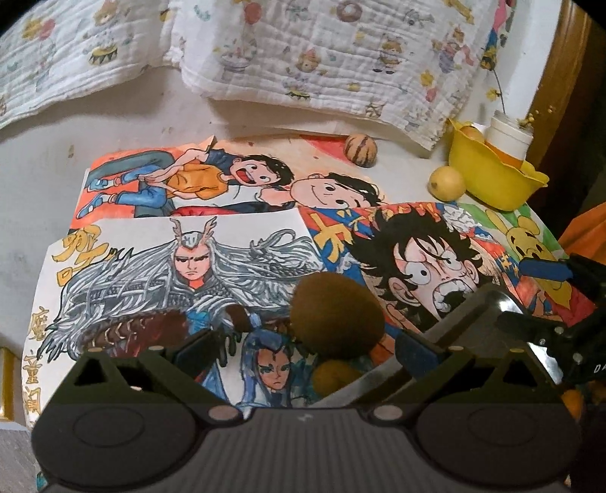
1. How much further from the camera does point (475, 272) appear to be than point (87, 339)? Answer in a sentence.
From the camera, point (475, 272) is more distant than point (87, 339) by 150 millimetres.
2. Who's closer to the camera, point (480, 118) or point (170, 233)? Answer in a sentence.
Comparing point (480, 118) with point (170, 233), the nearer to the camera is point (170, 233).
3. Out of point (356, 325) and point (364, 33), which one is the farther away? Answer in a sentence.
Seen from the camera, of point (356, 325) and point (364, 33) the further one is point (364, 33).
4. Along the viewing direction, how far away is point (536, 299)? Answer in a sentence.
From the look of it, point (536, 299) is 260 millimetres from the camera.
